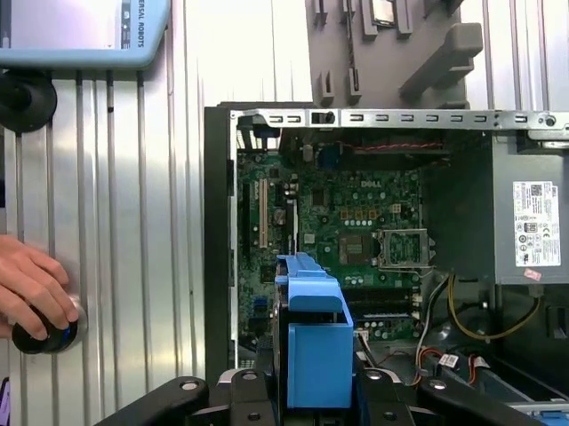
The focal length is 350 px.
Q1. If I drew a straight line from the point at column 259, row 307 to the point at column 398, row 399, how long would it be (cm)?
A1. approximately 35.6 centimeters

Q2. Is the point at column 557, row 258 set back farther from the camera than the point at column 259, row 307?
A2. no

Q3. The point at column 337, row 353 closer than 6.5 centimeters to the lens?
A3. no

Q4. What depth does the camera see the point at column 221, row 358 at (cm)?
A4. approximately 28.8 centimeters

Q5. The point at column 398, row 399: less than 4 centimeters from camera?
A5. no

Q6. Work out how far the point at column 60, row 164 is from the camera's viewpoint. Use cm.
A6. approximately 46.1 centimeters

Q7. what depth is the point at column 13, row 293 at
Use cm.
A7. approximately 38.8 centimeters

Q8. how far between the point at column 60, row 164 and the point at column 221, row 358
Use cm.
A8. approximately 35.1 centimeters

